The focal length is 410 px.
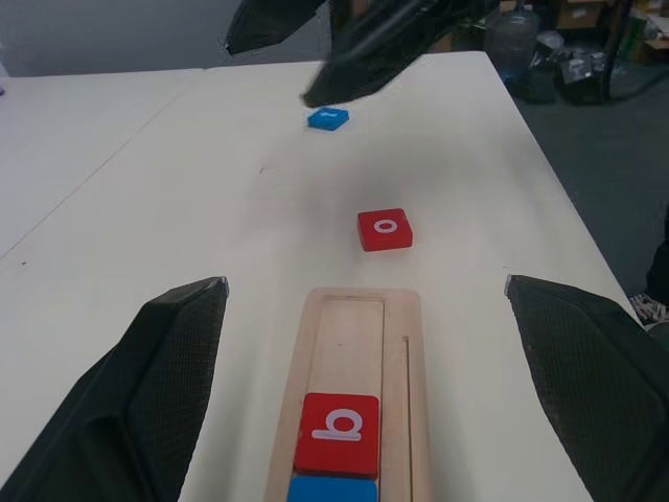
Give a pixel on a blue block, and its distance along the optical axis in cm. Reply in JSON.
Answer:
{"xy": [329, 117], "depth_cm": 40.3}

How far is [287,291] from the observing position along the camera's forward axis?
233 mm

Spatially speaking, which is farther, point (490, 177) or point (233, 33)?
point (490, 177)

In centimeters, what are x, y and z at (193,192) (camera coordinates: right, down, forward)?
(-11.1, -5.0, 32.8)

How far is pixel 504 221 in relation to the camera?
0.874ft

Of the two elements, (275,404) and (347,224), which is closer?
(275,404)

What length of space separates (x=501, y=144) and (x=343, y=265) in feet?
0.640

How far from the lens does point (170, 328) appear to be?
0.072 meters

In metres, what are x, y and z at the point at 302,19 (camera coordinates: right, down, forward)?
(-0.015, -0.115, 0.197)

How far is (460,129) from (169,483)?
1.219ft

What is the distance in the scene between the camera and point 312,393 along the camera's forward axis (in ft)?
0.560

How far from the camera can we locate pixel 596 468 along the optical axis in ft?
0.231

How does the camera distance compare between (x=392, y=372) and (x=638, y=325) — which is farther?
(x=392, y=372)

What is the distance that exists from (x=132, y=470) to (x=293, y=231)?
0.725 ft

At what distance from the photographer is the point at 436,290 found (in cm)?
22.4

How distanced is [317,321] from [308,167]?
0.171 metres

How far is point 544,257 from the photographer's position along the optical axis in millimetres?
238

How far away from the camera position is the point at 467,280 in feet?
0.749
